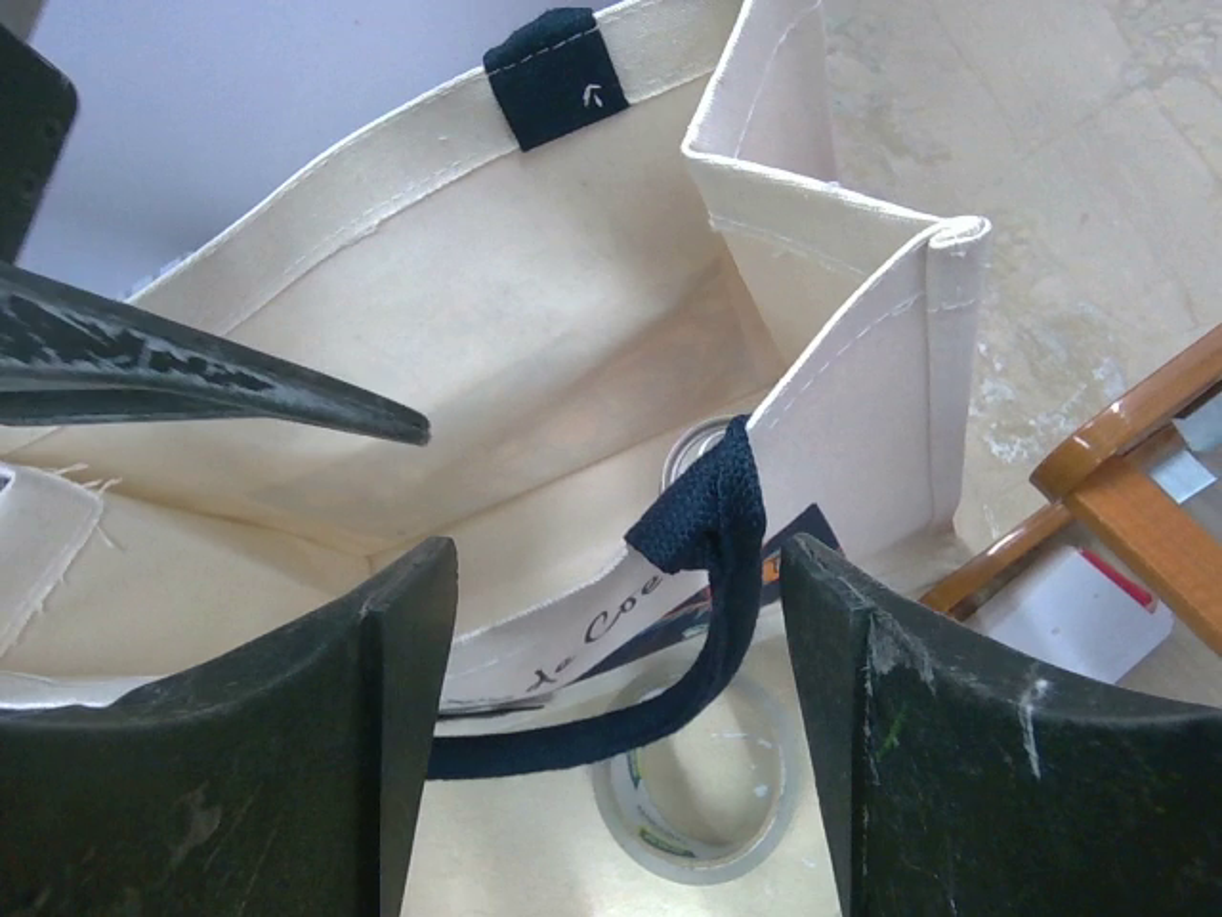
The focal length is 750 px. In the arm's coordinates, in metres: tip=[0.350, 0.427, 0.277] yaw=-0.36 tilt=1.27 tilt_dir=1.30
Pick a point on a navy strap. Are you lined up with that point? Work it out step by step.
Navy strap: at (707, 520)
Going straight down, the gripper lands at: (645, 570)
Offset right in the image: about 0.018 m
Offset up in the image: about 0.004 m
Image right, in the arm's axes = (cos(yaw), sin(yaw)) = (cos(-0.36), sin(-0.36)) = (0.936, -0.352)
Image up, in the arm's axes = (-sin(yaw), cos(yaw)) = (0.352, 0.936)
Move = offset right * image right + offset up * image up = 0.018 * (0.936, -0.352) + 0.004 * (0.352, 0.936) = (0.018, -0.003) m
Target = tip + move = (0.350, 0.427) + (0.018, -0.003) = (0.368, 0.424) m
Distance to move = sqrt(0.018^2 + (-0.003)^2) = 0.018 m
Lined up (within 0.02 m)? 0.018 < 0.02, so yes
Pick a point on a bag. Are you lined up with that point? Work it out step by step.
Bag: at (600, 249)
Going straight down, the gripper lands at: (645, 570)
Offset right in the image: about -0.035 m
Offset up in the image: about 0.145 m
Image right, in the arm's axes = (cos(yaw), sin(yaw)) = (cos(-0.36), sin(-0.36)) = (0.936, -0.352)
Image up, in the arm's axes = (-sin(yaw), cos(yaw)) = (0.352, 0.936)
Move = offset right * image right + offset up * image up = -0.035 * (0.936, -0.352) + 0.145 * (0.352, 0.936) = (0.018, 0.148) m
Target = tip + move = (0.350, 0.427) + (0.018, 0.148) = (0.368, 0.575) m
Distance to move = sqrt(0.018^2 + 0.148^2) = 0.149 m
Lined up (within 0.02 m)? 0.149 >= 0.02, so no
